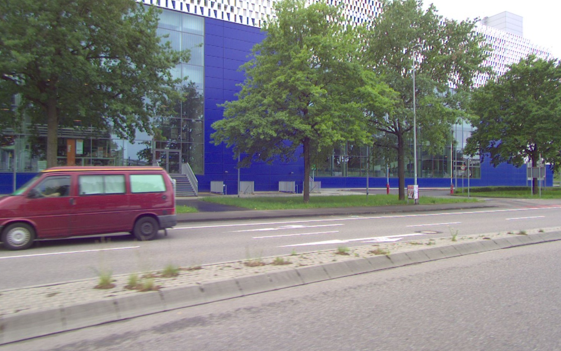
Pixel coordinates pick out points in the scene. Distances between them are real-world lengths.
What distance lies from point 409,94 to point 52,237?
83.8 feet

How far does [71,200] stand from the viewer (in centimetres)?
884

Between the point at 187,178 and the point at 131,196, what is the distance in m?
1.62

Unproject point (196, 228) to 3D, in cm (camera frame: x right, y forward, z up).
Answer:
(-265, 1165, -160)

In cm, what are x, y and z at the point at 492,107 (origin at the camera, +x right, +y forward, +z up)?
(2167, 4014, 667)

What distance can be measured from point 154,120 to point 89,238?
14013mm

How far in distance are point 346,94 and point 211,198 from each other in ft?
35.7

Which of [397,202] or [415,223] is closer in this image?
[415,223]

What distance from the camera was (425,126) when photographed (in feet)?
88.9

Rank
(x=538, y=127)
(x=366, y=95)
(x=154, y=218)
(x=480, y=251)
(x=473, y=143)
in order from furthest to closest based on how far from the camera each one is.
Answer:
1. (x=473, y=143)
2. (x=538, y=127)
3. (x=366, y=95)
4. (x=154, y=218)
5. (x=480, y=251)

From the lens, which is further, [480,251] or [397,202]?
[397,202]

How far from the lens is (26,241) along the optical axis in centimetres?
908

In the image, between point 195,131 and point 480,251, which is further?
point 195,131

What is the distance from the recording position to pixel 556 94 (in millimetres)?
39498

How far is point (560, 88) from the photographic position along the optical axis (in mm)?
39004

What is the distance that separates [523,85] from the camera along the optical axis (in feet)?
138

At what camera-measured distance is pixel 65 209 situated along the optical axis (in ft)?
28.6

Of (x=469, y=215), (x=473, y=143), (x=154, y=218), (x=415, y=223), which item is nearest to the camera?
(x=154, y=218)

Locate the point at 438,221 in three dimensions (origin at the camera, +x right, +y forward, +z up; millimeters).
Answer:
(5522, 13675, -1542)

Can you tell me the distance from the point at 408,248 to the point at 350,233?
3384mm

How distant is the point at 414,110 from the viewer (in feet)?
87.6

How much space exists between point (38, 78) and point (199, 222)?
1220cm

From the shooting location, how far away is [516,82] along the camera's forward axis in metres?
40.2
